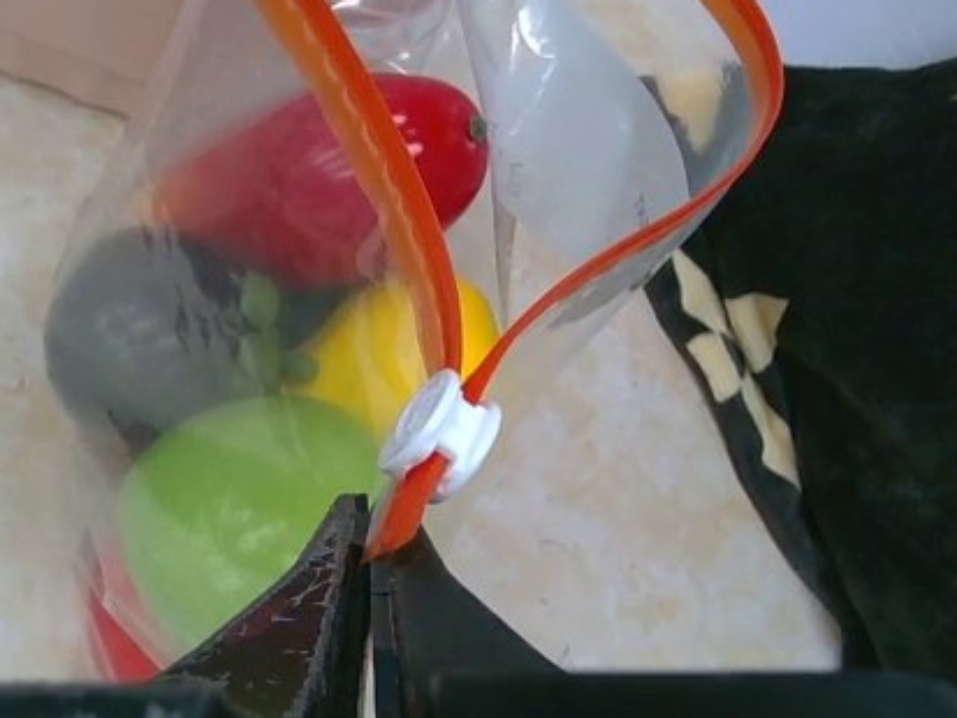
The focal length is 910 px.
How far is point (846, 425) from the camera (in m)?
0.46
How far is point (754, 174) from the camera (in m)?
0.49
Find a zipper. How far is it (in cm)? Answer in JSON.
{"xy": [351, 107], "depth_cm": 13.1}
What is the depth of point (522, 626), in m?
0.40
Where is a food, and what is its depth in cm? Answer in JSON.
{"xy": [235, 501], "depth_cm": 19.1}
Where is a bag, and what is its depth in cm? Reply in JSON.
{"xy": [582, 119], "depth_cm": 26.2}
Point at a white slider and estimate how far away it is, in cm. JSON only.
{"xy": [443, 431], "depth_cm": 11.3}
